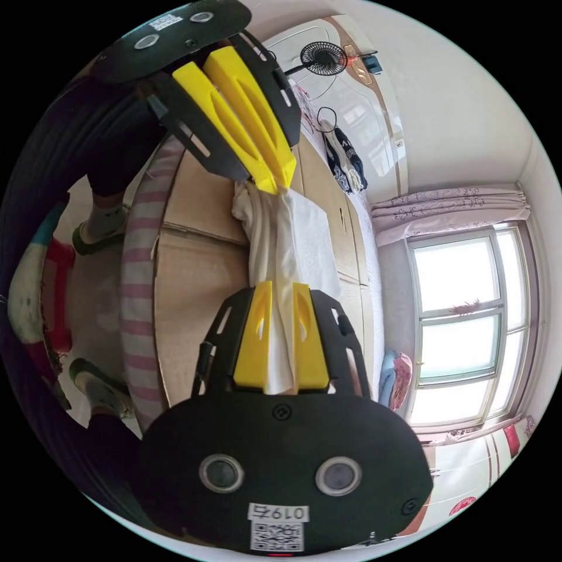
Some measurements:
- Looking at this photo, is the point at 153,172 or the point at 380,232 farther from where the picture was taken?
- The point at 380,232.
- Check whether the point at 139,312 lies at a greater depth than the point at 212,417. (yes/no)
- Yes.
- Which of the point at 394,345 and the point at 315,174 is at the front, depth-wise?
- The point at 315,174.
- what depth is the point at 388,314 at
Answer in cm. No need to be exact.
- 221 centimetres.
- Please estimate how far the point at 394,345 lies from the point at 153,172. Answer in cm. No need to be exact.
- 291 centimetres.
